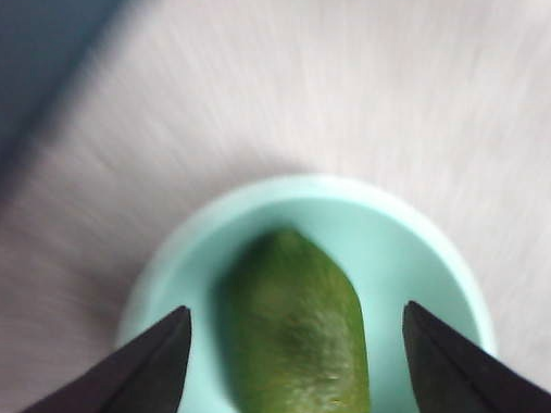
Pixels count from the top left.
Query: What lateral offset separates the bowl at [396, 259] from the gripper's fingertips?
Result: From here, 3.6 centimetres right.
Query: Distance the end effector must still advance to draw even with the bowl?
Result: 6.5 centimetres ahead.
